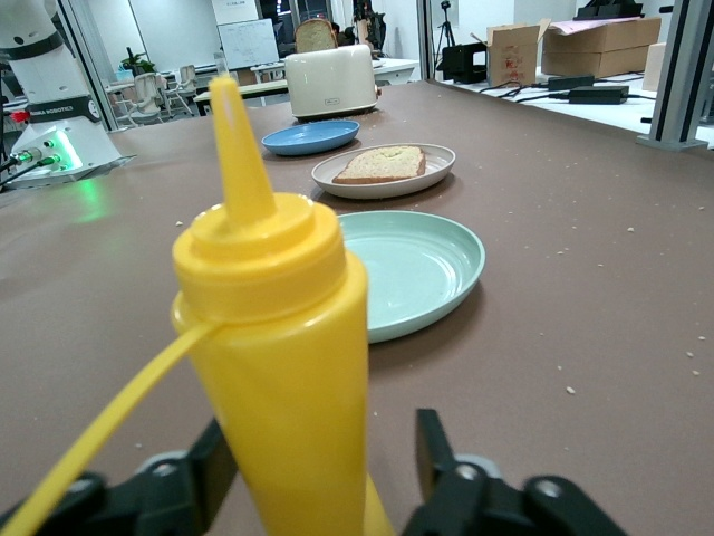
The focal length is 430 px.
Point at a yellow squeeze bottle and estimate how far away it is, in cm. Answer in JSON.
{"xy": [266, 270], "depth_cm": 8.7}
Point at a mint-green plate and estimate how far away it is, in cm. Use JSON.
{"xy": [425, 261], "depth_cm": 37.2}
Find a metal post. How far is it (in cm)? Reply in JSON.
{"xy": [690, 45], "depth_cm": 51.9}
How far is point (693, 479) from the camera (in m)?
0.184
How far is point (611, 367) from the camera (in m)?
0.245
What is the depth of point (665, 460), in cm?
19.3
